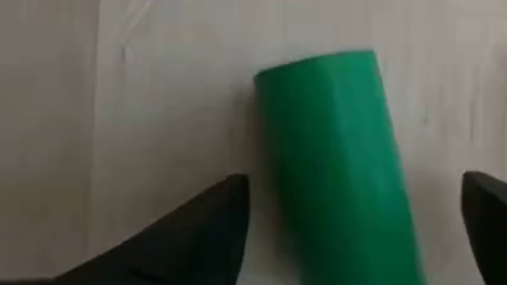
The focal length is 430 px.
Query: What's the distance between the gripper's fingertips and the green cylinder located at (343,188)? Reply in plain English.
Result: Measured from the fingertips, the green cylinder located at (343,188) is 0.020 metres away.
